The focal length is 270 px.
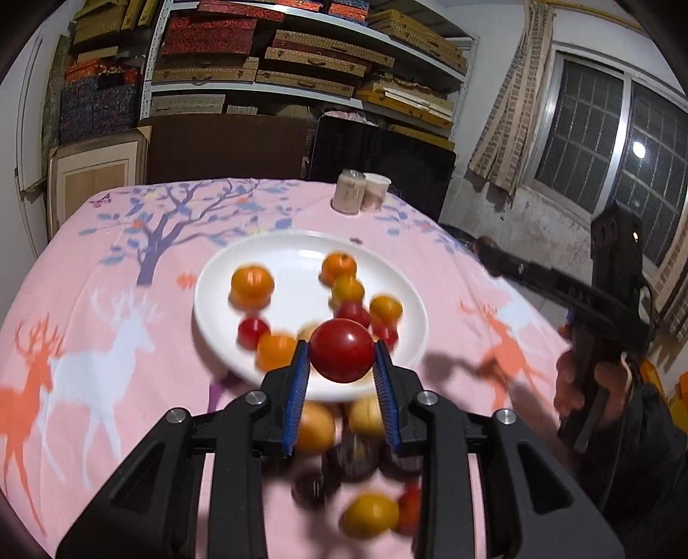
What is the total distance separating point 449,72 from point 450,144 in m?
0.553

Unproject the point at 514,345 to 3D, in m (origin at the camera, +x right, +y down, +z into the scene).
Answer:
(0.270, 0.096, 0.338)

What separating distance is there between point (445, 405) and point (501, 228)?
1727 mm

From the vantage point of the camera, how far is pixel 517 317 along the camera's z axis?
1.291 feet

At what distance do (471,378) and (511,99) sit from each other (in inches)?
65.91

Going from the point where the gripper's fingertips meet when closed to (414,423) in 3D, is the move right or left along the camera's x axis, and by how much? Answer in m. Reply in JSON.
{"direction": "right", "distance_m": 0.022}

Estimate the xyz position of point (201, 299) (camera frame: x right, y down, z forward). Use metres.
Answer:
(-0.137, 0.016, 0.235)

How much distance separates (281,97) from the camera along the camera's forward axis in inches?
45.02

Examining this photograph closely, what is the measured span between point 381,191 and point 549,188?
139.3cm

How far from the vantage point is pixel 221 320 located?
24.6cm

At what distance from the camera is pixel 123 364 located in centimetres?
17.7

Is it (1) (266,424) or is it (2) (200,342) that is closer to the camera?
(1) (266,424)

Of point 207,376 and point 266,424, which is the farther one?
point 207,376

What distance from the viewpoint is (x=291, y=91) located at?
42.40 inches

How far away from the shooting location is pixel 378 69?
1301mm

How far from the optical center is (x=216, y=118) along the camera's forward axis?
1005 millimetres

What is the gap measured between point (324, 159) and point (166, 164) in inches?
32.46

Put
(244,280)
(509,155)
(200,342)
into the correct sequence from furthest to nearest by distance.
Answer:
(509,155) > (244,280) > (200,342)

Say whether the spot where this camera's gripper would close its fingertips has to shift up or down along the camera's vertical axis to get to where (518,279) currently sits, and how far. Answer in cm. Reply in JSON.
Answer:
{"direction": "up", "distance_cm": 3.8}

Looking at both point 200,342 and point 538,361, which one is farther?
point 538,361

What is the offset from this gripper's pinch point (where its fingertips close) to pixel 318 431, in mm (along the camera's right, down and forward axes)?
(-15, 71, 36)

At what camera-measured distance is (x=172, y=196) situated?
471 mm

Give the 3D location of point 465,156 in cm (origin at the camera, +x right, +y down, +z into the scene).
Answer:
(88.8, -89.8, 157.0)

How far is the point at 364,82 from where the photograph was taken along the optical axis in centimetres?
127.2

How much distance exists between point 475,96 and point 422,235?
65.21 inches

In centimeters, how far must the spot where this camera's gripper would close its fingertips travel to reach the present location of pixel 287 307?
17.3

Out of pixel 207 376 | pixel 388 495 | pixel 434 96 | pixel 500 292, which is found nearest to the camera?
pixel 388 495
